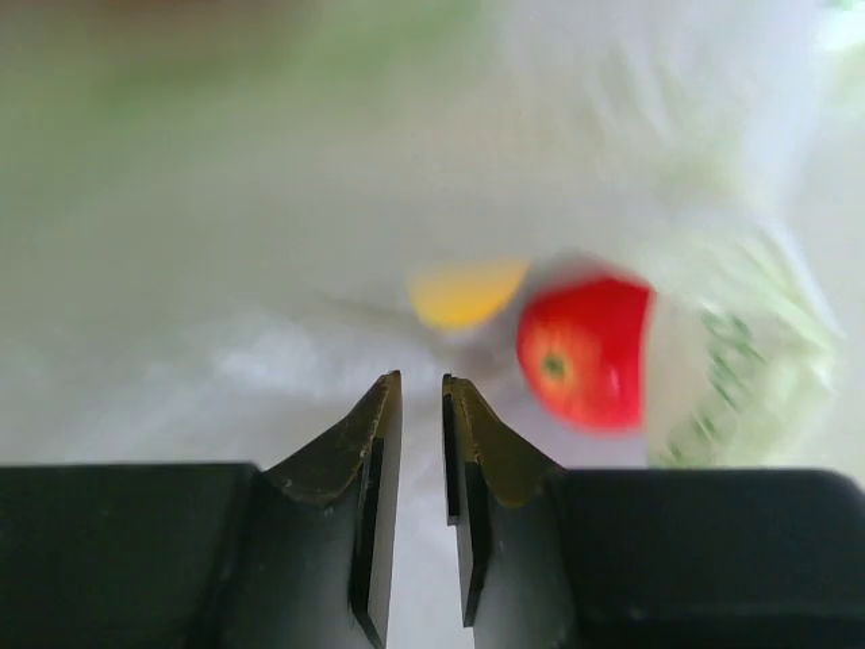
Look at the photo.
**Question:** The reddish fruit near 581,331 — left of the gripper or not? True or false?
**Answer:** false

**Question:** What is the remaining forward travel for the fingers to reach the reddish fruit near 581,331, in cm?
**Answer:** 7.0

